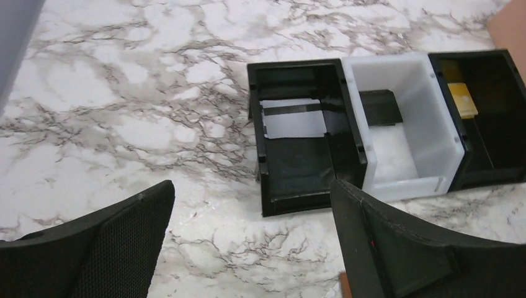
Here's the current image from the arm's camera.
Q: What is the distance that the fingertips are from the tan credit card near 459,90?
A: 42.6 cm
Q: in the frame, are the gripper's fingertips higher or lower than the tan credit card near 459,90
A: lower
